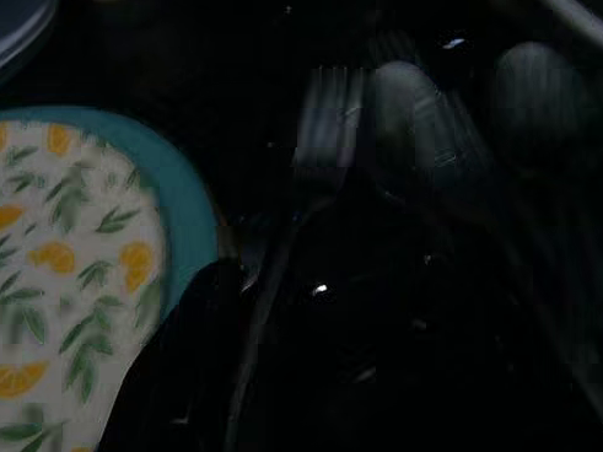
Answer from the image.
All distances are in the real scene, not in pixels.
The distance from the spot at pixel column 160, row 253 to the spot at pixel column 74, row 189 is 54 mm.
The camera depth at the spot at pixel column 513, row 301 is 79 mm.
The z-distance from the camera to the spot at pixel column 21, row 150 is 210 mm.
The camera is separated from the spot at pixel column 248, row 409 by 82 mm.
